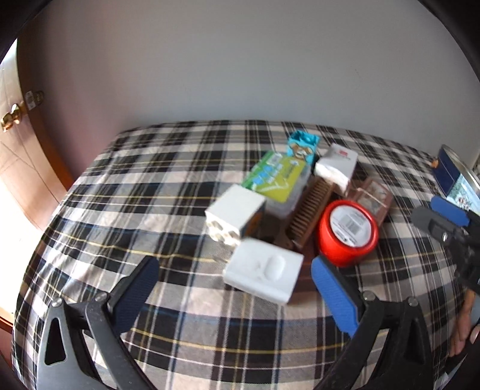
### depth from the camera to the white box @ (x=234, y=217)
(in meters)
0.132 m

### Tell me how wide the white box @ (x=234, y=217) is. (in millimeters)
40 mm

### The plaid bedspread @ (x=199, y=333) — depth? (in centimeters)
10.2 cm

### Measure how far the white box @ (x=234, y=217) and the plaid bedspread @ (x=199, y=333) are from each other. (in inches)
3.5 in

